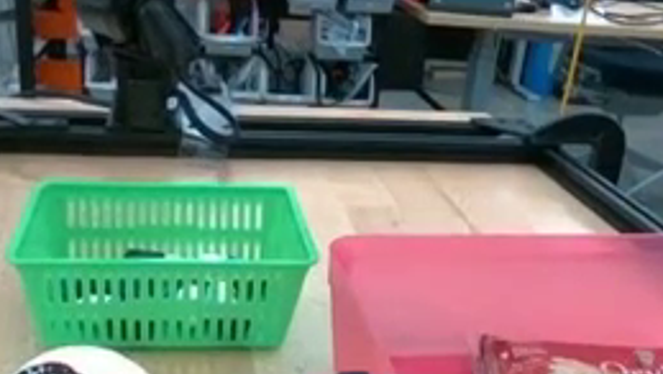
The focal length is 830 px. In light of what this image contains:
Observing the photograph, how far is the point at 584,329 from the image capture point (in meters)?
0.46

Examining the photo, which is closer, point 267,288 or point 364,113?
point 267,288

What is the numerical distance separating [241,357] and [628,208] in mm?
367

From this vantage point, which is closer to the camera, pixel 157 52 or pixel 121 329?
pixel 121 329

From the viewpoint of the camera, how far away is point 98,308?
0.41 metres

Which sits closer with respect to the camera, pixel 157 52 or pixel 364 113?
pixel 157 52

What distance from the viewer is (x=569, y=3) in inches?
105.55

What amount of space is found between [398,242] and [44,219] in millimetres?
204

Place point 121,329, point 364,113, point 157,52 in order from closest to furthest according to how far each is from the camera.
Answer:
point 121,329
point 157,52
point 364,113

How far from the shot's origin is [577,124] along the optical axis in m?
0.81

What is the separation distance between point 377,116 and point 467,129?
0.09m

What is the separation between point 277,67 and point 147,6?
2.12m

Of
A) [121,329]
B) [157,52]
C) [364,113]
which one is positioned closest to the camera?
[121,329]

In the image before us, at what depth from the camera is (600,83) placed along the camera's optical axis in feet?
9.48

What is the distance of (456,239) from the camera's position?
0.43 metres

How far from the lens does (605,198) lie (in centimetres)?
68.9

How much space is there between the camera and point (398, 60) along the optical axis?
277.8 cm

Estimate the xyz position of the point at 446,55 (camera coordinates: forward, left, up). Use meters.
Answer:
(3.022, -0.404, 0.462)

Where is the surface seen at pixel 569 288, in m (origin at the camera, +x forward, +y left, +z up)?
(0.456, -0.130, -0.056)

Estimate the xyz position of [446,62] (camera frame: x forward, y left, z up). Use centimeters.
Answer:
(302.6, -40.5, 43.6)

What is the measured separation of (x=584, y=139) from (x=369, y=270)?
1.507ft

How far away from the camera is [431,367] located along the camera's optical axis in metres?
0.43

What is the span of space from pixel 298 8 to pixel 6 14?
43.68 inches
